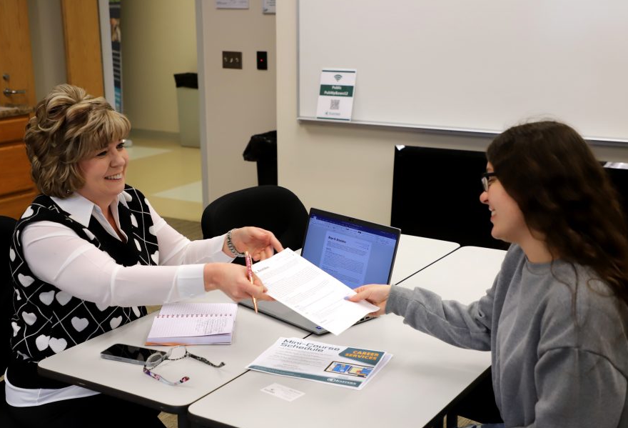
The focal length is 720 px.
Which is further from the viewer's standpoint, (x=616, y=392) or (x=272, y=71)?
(x=272, y=71)

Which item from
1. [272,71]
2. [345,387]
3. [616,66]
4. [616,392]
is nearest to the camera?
[616,392]

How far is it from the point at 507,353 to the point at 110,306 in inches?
40.7

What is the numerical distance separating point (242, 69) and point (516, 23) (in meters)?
2.14

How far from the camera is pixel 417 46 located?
12.2 feet

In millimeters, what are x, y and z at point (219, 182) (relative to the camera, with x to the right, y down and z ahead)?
(-703, -233, 5349)

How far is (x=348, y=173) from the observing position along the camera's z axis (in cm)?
412

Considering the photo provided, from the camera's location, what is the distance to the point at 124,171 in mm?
2009

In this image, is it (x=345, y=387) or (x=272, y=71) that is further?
(x=272, y=71)

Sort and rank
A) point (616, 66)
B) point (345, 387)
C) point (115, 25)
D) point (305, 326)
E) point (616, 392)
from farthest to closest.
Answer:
point (115, 25) → point (616, 66) → point (305, 326) → point (345, 387) → point (616, 392)

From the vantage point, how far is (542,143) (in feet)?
4.55

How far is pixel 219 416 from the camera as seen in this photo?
4.95 feet

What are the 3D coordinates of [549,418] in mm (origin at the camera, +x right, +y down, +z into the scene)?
(433, 375, 1330)

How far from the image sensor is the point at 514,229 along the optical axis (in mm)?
1461

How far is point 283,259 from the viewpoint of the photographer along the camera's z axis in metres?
1.91

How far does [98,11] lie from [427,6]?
11.2 ft

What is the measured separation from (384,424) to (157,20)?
26.5ft

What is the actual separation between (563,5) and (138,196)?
2.25 meters

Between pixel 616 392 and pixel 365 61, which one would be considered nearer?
pixel 616 392

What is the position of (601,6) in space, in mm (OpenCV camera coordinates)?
(1300, -940, 3300)

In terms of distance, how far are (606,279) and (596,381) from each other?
0.63 feet

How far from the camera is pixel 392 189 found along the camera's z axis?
3.92 metres

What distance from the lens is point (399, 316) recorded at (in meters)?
2.06
